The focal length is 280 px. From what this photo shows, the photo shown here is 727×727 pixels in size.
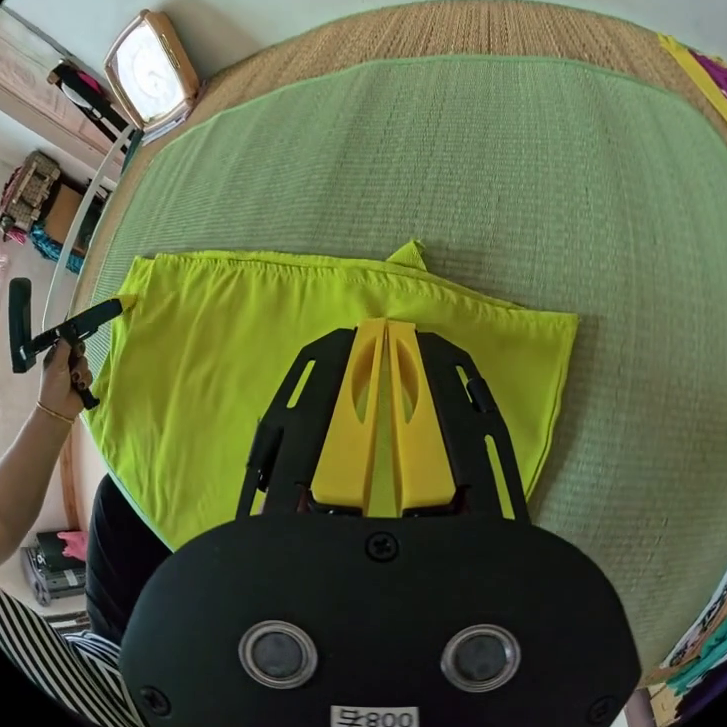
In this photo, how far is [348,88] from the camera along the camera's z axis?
264 mm

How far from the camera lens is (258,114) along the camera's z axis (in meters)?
0.334

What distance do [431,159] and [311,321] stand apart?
190 mm

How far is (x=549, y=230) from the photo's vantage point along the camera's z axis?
0.557 ft

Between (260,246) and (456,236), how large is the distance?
210 mm

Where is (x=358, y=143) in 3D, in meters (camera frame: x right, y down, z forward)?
(-0.010, -0.239, 0.247)

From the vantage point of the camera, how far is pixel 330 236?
0.248 metres

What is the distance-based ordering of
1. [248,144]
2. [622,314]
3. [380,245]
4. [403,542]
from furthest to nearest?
[248,144] → [380,245] → [622,314] → [403,542]

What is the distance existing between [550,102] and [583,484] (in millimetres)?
357

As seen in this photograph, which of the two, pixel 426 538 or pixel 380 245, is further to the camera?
pixel 380 245

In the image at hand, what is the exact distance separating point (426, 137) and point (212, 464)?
405 millimetres

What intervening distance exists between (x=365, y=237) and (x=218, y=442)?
0.820 ft

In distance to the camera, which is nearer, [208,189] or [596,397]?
[596,397]

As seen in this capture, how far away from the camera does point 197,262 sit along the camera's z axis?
32.0 centimetres

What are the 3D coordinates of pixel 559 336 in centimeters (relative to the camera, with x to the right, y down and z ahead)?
(13.2, -1.5, 16.0)

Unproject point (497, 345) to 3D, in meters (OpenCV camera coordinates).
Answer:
(0.091, -0.011, 0.177)

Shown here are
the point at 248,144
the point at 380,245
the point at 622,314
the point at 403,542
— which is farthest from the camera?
the point at 248,144

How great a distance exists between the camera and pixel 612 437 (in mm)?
141

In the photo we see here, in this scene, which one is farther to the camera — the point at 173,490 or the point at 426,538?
the point at 173,490

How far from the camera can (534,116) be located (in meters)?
0.172

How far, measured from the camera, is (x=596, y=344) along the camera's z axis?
15.2 cm

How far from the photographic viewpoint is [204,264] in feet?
1.025

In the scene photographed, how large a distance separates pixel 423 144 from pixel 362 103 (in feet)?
0.416
